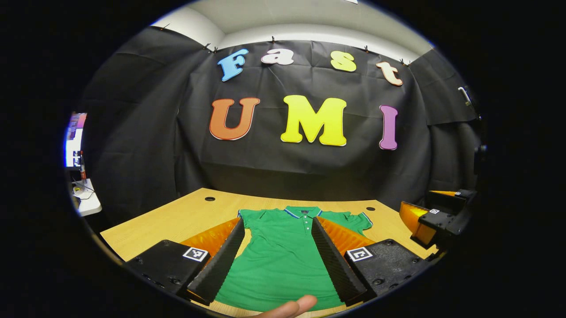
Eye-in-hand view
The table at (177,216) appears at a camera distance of 14.7 in.
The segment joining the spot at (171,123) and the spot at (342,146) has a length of 39.9 in.
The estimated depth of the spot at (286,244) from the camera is 12.7 in.
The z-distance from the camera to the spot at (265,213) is 20.3 in.
